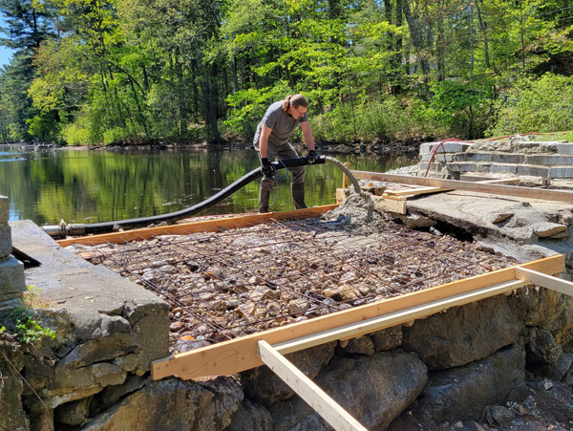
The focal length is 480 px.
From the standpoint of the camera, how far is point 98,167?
2103 cm

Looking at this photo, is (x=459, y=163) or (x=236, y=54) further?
(x=236, y=54)

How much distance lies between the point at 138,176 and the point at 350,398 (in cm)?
1571

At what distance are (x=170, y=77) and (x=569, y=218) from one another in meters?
32.7

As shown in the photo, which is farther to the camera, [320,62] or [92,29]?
[92,29]

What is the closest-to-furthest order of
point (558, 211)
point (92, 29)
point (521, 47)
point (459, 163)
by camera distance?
1. point (558, 211)
2. point (459, 163)
3. point (521, 47)
4. point (92, 29)

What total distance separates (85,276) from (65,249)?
714 mm

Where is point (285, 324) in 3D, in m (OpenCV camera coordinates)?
(-0.01, 0.70, 3.08)

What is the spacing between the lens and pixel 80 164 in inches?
900

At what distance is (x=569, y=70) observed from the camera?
18.7 m

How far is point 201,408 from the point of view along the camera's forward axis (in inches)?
102

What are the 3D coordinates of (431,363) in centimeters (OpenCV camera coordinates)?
(112, 115, 372)

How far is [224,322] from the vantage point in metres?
3.10

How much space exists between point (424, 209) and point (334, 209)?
123cm

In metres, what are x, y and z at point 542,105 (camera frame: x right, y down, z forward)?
(6.71, -2.88, 12.57)

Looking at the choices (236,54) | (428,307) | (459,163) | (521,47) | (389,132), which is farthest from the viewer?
(236,54)

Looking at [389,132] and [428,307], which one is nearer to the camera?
[428,307]

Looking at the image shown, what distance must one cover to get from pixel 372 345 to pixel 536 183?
4034mm

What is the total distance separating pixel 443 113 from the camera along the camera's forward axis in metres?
20.2

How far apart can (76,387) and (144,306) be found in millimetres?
477

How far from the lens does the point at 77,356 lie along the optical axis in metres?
2.26

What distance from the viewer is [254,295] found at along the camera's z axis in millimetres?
3510

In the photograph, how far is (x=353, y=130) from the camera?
80.4ft
